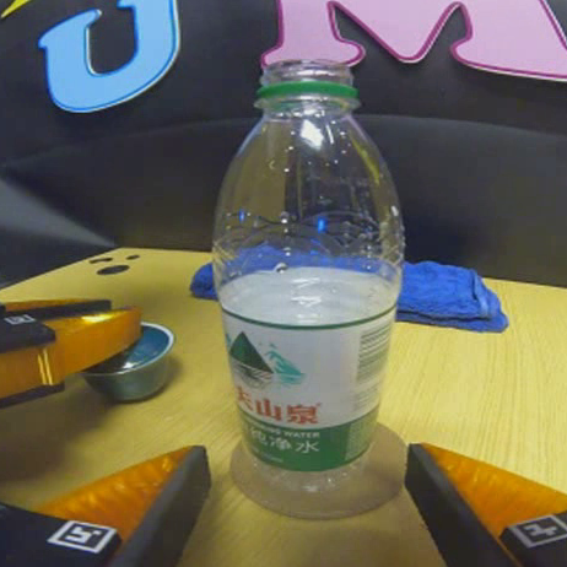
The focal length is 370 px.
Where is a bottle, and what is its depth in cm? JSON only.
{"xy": [308, 226], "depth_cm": 11.5}
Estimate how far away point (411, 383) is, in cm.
27.3
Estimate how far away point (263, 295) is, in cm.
12.4
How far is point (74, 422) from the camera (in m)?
0.231
